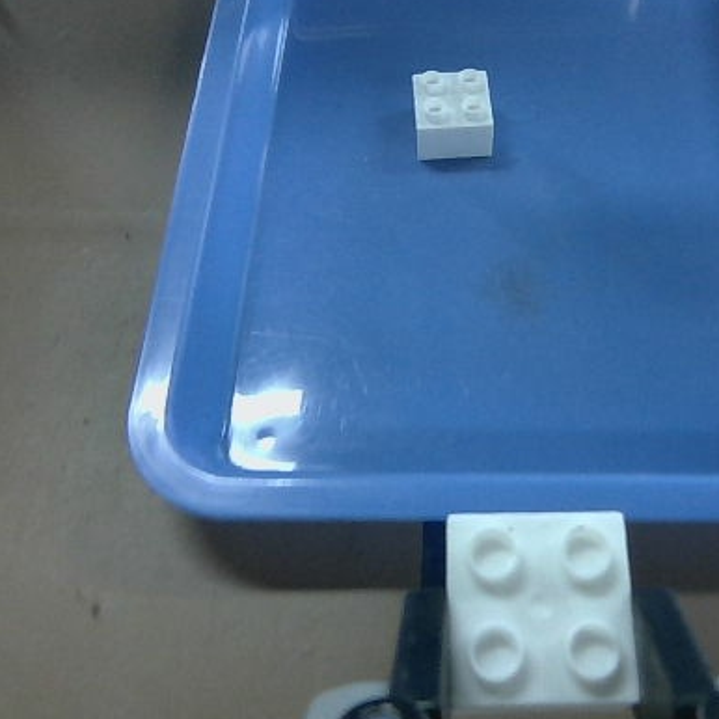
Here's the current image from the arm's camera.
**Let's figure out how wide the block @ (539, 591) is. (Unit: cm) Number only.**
3.0

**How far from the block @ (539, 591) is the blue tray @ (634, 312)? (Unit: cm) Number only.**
20.5

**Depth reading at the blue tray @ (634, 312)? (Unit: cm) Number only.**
33.9

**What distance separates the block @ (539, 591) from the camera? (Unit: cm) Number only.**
14.6

